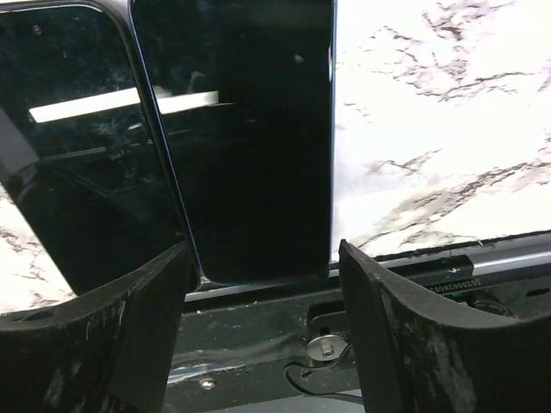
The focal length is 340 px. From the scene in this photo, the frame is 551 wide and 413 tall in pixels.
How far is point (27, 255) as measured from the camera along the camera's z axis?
178mm

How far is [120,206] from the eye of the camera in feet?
0.51

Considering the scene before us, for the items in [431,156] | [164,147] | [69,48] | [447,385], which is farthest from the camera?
[431,156]

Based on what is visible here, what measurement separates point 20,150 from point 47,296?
0.327 ft

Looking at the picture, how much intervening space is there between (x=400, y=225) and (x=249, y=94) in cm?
11.4

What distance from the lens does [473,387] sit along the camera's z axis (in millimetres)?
55

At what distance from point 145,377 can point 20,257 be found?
0.413ft

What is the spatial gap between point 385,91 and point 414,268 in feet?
0.40

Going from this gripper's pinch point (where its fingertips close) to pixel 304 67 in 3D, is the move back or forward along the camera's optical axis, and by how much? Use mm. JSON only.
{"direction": "back", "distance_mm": 21}

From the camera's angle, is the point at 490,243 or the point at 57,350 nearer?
the point at 57,350

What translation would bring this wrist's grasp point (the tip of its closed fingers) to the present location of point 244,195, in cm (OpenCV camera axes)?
(-0.9, -2.6, 1.0)

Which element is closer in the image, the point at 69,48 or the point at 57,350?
the point at 57,350

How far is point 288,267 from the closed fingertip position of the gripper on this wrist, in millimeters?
46

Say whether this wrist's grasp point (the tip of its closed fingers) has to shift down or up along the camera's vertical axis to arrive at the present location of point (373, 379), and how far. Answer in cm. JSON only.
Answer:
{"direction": "down", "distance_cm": 3.2}

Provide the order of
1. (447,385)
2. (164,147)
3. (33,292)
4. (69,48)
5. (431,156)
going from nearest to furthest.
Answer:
1. (447,385)
2. (69,48)
3. (164,147)
4. (431,156)
5. (33,292)

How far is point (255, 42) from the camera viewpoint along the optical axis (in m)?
0.12

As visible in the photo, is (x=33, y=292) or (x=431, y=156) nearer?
(x=431, y=156)

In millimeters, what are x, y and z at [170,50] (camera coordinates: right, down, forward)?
(-39, -57, 120)

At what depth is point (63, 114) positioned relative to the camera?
13.0 cm

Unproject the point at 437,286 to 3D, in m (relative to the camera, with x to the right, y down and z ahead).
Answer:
(0.106, 0.051, 0.223)

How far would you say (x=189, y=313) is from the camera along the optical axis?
219 mm

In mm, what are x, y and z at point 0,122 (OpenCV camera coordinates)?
(-108, -33, 130)

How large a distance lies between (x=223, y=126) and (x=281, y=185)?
1.53 inches

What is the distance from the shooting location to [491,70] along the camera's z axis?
0.475 feet

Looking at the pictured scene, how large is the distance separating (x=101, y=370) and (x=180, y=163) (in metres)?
0.09

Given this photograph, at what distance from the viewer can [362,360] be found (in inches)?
4.44

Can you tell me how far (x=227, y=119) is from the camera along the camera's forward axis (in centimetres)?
13.7
